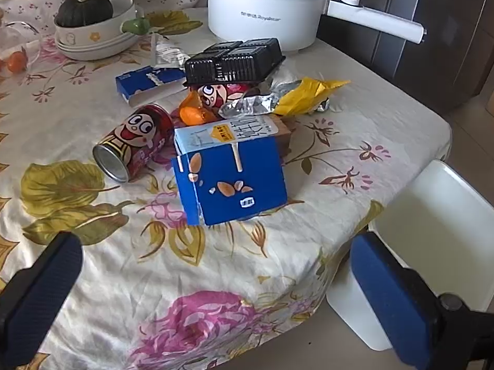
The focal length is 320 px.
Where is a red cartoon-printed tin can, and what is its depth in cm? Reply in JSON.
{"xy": [124, 152], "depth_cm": 30.7}
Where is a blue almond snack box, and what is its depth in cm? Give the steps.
Pixel: (228, 166)
Endpoints: (176, 180), (279, 160)
Span in pixels = √((279 - 176)² + (180 - 160)²) = 105 px
Real span ≈ 10.1 cm
Depth = focal length × real span / span in pixels = 320 × 10.1 / 105 = 30.8 cm
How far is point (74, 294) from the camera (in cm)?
23.8
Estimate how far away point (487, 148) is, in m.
0.839
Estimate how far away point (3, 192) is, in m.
0.309
